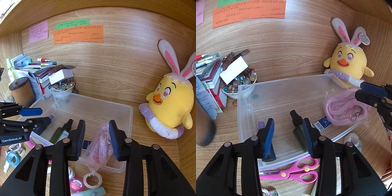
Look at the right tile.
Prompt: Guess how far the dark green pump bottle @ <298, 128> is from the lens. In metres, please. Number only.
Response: 0.167

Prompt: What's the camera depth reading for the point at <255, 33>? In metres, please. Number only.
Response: 0.197

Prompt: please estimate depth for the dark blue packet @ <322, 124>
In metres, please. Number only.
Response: 0.208

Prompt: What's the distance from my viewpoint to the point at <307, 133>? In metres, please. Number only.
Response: 0.092

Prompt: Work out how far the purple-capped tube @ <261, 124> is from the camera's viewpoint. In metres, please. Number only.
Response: 0.180

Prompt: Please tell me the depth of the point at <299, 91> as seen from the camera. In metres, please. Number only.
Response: 0.251

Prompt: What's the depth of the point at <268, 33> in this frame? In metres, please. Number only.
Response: 0.214

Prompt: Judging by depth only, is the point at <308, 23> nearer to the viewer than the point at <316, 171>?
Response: no

